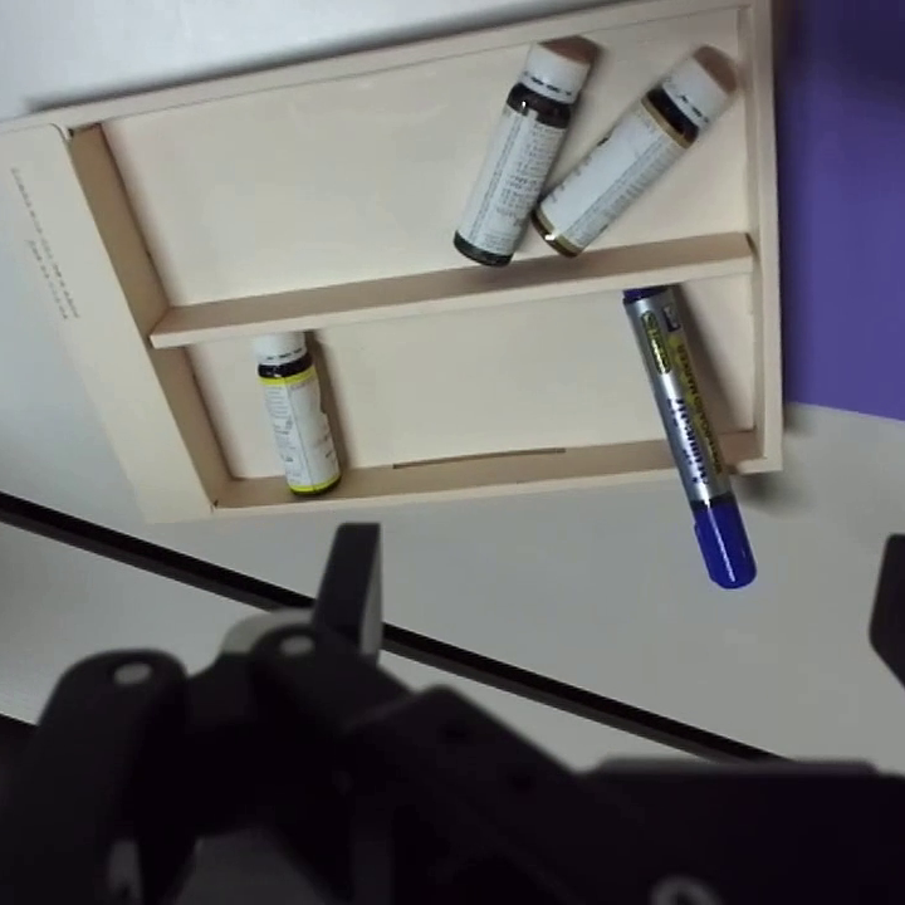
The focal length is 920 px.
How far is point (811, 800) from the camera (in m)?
0.092
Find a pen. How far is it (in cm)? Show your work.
Position in the image: (689, 433)
Edge pixels: (648, 288), (738, 588)
Span in pixels = √((738 − 648)² + (588 − 288)²) = 313 px
Actual span ≈ 12.3 cm
Distance from the camera = focal length × actual span / span in pixels = 920 × 12.3 / 313 = 36.2 cm
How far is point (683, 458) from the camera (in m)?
0.359
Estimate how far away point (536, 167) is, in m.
0.326
